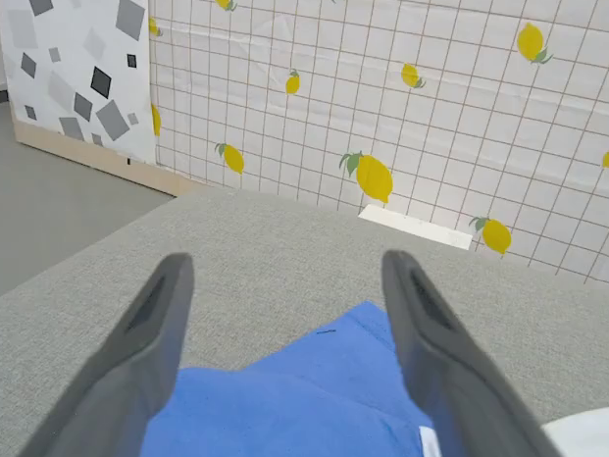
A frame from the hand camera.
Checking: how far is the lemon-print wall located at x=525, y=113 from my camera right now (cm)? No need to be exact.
Close to 83 cm.
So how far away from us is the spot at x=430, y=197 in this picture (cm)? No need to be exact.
96 cm from the camera.
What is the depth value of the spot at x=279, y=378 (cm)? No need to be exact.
That's 27 cm.
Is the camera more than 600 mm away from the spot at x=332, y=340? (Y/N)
N.
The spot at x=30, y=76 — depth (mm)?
Estimated at 1251 mm.
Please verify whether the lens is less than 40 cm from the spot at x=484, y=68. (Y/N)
N.
